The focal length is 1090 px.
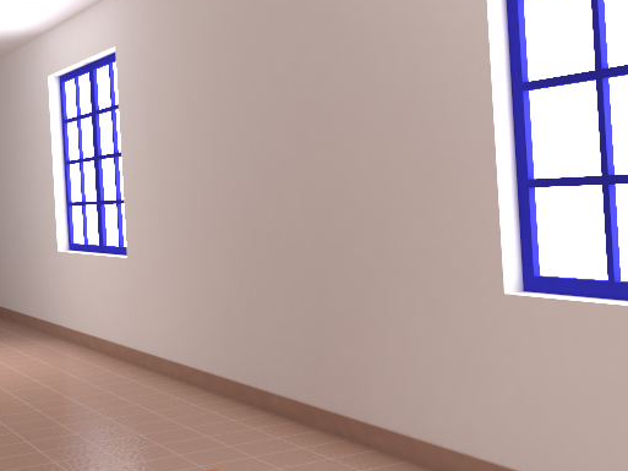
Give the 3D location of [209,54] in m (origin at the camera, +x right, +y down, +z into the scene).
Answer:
(-0.57, -0.99, 5.87)

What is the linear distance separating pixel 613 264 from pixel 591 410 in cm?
46

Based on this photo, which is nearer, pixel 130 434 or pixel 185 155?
pixel 130 434

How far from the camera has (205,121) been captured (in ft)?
19.7

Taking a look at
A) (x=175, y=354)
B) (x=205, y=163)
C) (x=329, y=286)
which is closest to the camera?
(x=329, y=286)

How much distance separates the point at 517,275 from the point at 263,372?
6.71 feet

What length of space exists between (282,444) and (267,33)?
196 cm

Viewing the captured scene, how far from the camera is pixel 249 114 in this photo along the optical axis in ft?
18.0

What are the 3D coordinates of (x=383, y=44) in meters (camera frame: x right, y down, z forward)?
(0.28, -0.77, 4.36)

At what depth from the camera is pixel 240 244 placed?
570cm

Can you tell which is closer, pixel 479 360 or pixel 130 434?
pixel 479 360

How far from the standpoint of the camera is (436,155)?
410 cm

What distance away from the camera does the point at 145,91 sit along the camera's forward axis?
6794 mm

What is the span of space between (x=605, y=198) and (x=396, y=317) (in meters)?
1.21

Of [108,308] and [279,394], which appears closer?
[279,394]

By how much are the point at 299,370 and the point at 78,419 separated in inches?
48.1

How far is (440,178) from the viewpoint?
4096mm

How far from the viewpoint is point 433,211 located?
4.15m

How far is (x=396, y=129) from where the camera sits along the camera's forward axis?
4.33m

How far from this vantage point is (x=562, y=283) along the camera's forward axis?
3683 millimetres

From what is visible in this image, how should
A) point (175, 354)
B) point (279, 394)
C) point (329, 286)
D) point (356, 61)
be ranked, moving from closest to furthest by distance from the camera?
point (356, 61) → point (329, 286) → point (279, 394) → point (175, 354)

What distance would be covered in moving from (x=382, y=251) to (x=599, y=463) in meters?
1.35

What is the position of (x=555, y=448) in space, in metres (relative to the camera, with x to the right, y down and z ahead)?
(0.79, 0.70, 3.65)
